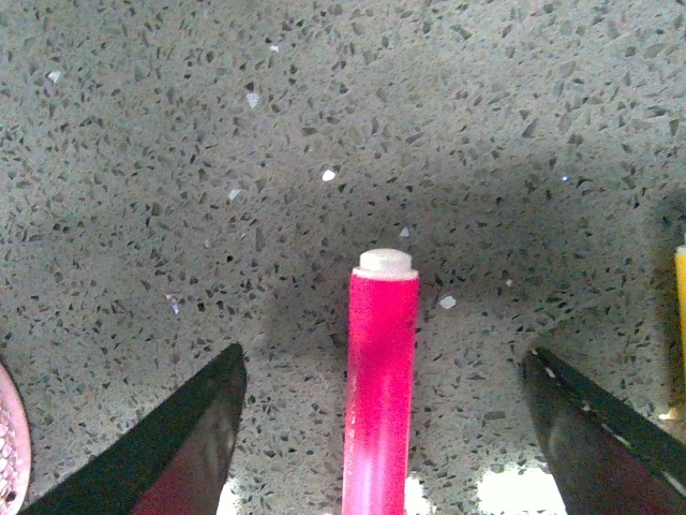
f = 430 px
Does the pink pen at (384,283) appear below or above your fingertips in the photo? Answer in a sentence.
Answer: The pink pen at (384,283) appears above the fingertips in the photo.
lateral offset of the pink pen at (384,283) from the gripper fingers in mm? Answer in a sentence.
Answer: Lining my fingers up with the pink pen takes a sideways move of 1 millimetre to the right.
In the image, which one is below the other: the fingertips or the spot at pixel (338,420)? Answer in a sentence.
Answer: In the image, the spot at pixel (338,420) is below the fingertips.
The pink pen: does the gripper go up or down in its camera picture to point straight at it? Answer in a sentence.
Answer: In the camera picture, the vertical way to aim at the pink pen is up.
